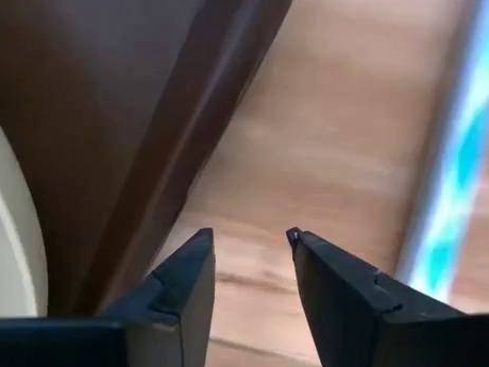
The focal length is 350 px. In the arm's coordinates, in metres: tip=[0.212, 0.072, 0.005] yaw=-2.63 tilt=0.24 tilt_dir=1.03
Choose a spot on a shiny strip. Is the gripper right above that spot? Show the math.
Shiny strip: pixel (459, 150)
Where the gripper would land: (265, 212)
Error right in the picture ≈ 0.057 m
Error up in the picture ≈ 0.028 m
Picture right, in the arm's axes = (cos(yaw), sin(yaw)) = (cos(-2.63), sin(-2.63)) = (-0.872, -0.490)
Picture up, in the arm's axes = (-sin(yaw), cos(yaw)) = (0.490, -0.872)
Move = error right · picture right + error up · picture up = 0.057 · (-0.872, -0.490) + 0.028 · (0.490, -0.872) = (-0.036, -0.052) m
New position = tip + move = (0.212, 0.072) + (-0.036, -0.052) = (0.176, 0.020) m
Distance to move = √((-0.036)² + (-0.052)²) = 0.063 m
Lined up (within 0.02 m)? 0.063 ≥ 0.02, so no
